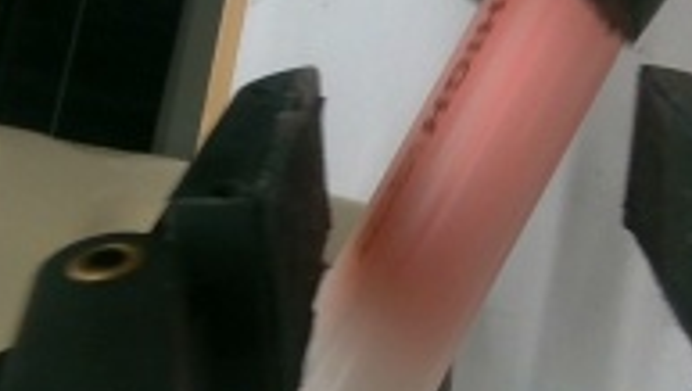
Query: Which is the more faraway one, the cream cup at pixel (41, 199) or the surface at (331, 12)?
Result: The surface at (331, 12)
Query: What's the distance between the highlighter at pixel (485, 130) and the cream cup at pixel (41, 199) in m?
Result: 0.088 m
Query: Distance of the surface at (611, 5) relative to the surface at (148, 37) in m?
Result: 1.678 m
